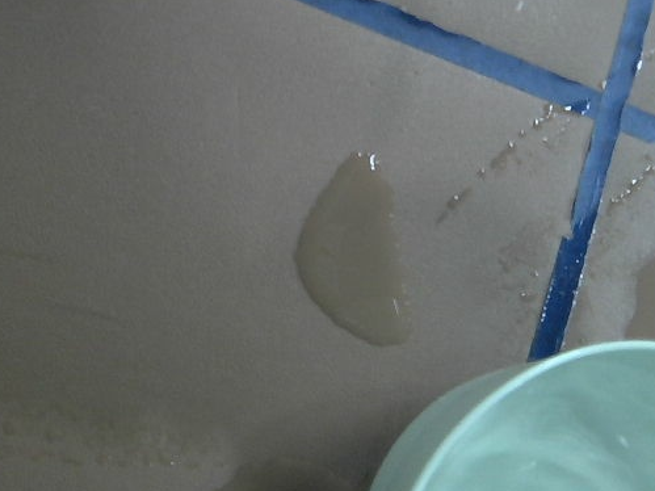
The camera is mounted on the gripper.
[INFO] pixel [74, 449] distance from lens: 16.8 cm.
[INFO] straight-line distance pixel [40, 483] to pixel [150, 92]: 11.3 cm.
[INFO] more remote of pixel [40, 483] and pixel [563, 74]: Pixel [563, 74].
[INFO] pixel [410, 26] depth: 19.2 cm.
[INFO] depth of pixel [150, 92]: 17.4 cm.
